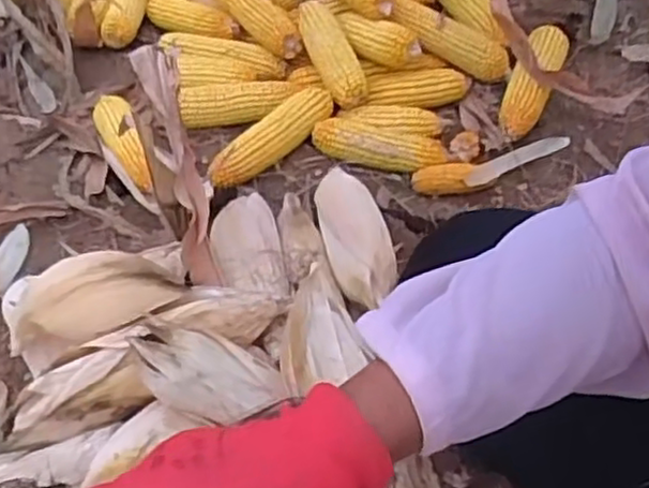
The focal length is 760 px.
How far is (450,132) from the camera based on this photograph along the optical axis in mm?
1078

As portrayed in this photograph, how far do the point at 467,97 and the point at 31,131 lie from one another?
0.644 metres

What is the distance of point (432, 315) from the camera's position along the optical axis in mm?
389

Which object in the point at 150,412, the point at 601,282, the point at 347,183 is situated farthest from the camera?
the point at 347,183

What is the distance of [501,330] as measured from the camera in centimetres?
37.8

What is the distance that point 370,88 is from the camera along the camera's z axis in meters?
1.109

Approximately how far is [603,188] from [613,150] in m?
0.736

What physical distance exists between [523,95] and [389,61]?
19.8 centimetres

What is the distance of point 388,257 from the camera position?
0.837m

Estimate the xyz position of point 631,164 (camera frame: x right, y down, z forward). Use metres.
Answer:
(0.163, -0.042, 0.412)

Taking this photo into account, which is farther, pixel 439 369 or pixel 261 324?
pixel 261 324

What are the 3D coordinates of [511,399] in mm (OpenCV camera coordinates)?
(94, 78, 381)

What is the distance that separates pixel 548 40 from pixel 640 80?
0.192m

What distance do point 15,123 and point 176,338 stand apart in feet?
2.054

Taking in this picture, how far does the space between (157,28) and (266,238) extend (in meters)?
0.561

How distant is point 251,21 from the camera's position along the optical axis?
1195mm

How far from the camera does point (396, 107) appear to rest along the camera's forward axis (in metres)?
1.105

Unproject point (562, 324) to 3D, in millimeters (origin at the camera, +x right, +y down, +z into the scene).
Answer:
(120, 41, 385)

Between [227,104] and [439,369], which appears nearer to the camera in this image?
[439,369]

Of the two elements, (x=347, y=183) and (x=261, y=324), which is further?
(x=347, y=183)

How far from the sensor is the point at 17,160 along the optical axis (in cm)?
110.0

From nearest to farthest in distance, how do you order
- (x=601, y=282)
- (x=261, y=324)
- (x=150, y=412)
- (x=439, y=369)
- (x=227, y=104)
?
1. (x=439, y=369)
2. (x=601, y=282)
3. (x=150, y=412)
4. (x=261, y=324)
5. (x=227, y=104)

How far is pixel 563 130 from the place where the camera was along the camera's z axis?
43.31 inches
